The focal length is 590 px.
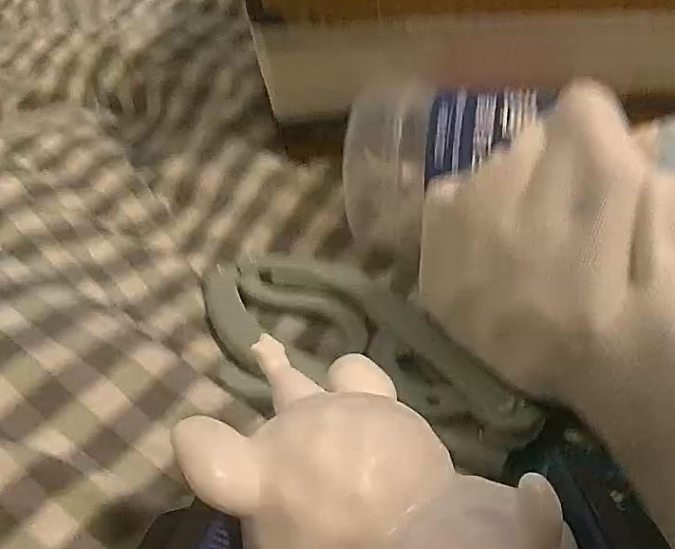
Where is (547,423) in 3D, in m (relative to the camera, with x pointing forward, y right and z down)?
(0.146, 0.056, 0.040)

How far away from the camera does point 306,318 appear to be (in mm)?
201

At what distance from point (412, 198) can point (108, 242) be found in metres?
0.111

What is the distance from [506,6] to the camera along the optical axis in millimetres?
203

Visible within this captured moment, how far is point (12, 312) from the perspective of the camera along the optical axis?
14.8cm

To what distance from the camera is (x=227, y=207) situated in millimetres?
244

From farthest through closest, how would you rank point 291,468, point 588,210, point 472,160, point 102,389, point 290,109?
point 290,109
point 472,160
point 102,389
point 588,210
point 291,468

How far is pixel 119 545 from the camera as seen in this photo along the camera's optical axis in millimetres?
117

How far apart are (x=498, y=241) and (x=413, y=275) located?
70 millimetres

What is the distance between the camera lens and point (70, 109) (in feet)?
0.920

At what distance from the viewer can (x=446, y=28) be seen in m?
0.210

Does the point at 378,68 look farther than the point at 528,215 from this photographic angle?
Yes

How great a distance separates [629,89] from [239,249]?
0.616ft

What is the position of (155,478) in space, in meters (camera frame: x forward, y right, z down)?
(0.136, -0.047, 0.050)

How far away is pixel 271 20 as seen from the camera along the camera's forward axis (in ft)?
0.682

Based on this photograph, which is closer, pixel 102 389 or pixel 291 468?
pixel 291 468

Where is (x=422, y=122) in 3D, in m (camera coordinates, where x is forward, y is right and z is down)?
(0.190, 0.028, -0.051)

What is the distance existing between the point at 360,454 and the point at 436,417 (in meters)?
0.068

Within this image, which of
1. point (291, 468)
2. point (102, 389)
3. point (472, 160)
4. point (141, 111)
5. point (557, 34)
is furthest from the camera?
point (141, 111)

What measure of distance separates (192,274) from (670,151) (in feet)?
0.606

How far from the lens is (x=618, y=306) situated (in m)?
0.118

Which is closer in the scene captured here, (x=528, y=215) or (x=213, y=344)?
(x=528, y=215)
